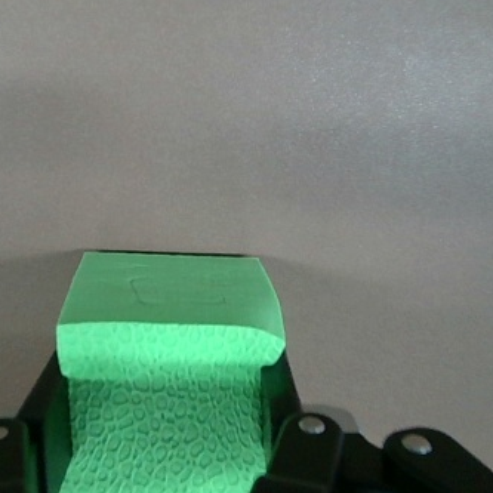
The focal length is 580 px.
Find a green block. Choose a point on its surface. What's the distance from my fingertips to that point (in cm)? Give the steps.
Where the fingertips would meet: pixel (168, 375), depth ≈ 16.4 cm
Green block: pixel (168, 338), depth ≈ 13.5 cm
Ahead = object depth - fingertip depth = 13.5 - 16.4 = -2.9 cm
Right of the fingertips ≈ 0.2 cm
Down from the fingertips ≈ -1.9 cm
Distance = √(ahead² + right² + down²) = √((-2.9)² + 0.2² + (-1.9)²) = 3.5 cm
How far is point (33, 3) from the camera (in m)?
0.189
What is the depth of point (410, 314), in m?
0.214
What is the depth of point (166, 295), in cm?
15.2
